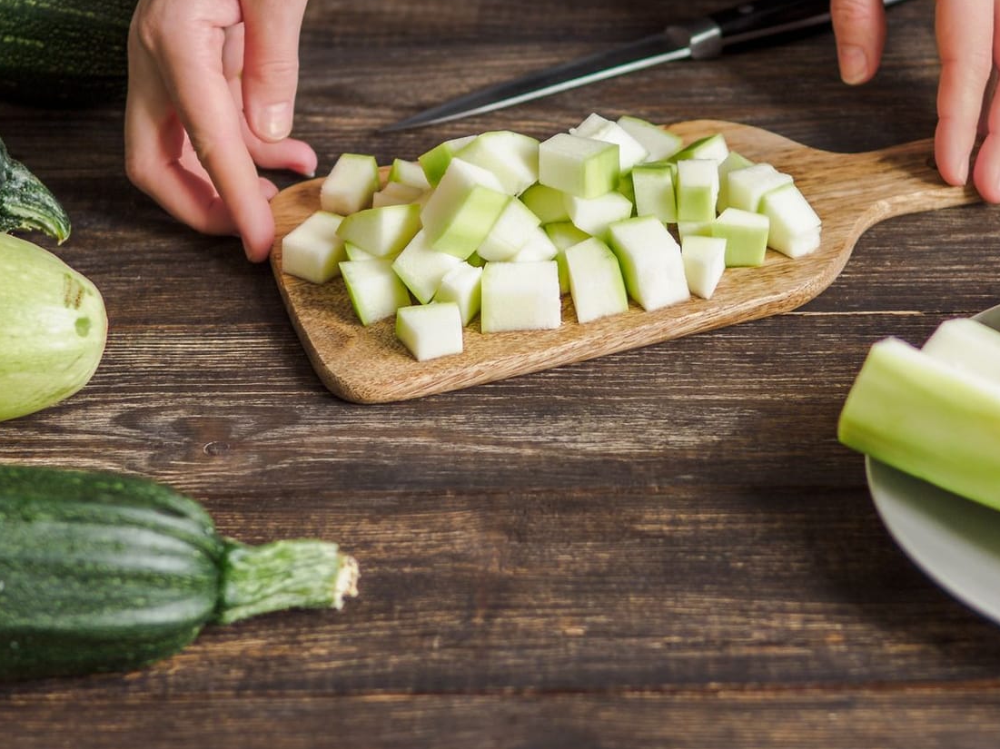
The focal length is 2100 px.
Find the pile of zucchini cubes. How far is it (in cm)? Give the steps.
Pixel: (545, 230)
Opposite edges: (283, 256), (806, 203)
Size in the image = sqrt((806 - 283)**2 + (256 - 203)**2) = 526 px
Physical size ~ 19.2 cm
Distance from the camera = focal length * physical size / size in the image = 2100 * 19.2 / 526 = 76.7 cm
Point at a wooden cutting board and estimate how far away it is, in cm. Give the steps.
Pixel: (569, 345)
Opposite edges: (308, 355), (966, 188)
Size in the image = sqrt((966 - 308)**2 + (355 - 188)**2) = 679 px
Physical size ~ 24.5 cm
Distance from the camera = focal length * physical size / size in the image = 2100 * 24.5 / 679 = 75.8 cm
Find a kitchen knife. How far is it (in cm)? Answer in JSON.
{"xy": [681, 42], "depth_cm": 92.0}
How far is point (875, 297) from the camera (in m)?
0.77
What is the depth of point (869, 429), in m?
0.64
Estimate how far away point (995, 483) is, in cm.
61.9
